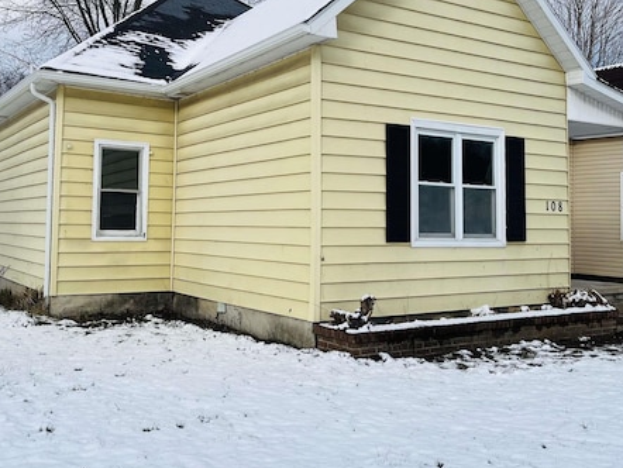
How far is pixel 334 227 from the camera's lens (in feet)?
23.0

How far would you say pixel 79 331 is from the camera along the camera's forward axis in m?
8.12

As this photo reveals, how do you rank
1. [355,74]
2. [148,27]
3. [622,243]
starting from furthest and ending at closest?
[622,243]
[148,27]
[355,74]

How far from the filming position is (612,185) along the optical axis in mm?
13944

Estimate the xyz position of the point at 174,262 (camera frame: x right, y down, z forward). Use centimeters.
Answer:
(-208, 44, 971)

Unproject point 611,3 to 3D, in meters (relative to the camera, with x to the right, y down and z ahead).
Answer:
(14.14, -10.92, 30.96)

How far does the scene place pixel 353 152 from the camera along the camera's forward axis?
7146mm

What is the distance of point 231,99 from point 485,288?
4.04m

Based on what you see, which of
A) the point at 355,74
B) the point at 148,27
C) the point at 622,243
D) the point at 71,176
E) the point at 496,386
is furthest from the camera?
the point at 622,243

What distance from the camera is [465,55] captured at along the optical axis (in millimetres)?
8142

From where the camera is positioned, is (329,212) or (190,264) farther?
(190,264)

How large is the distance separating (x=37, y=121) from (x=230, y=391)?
20.6 ft

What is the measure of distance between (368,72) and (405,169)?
1190mm

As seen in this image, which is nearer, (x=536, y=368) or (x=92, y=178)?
(x=536, y=368)

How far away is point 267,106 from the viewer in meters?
7.71

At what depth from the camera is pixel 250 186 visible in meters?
8.02

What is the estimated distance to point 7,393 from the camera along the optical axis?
525 centimetres

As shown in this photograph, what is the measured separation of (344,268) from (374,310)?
642 millimetres

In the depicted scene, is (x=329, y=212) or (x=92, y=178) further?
(x=92, y=178)

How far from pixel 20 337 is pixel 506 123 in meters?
6.64

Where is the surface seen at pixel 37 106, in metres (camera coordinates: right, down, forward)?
(-4.31, -2.00, 9.84)

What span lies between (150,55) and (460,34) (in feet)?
16.0

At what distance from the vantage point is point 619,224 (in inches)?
549
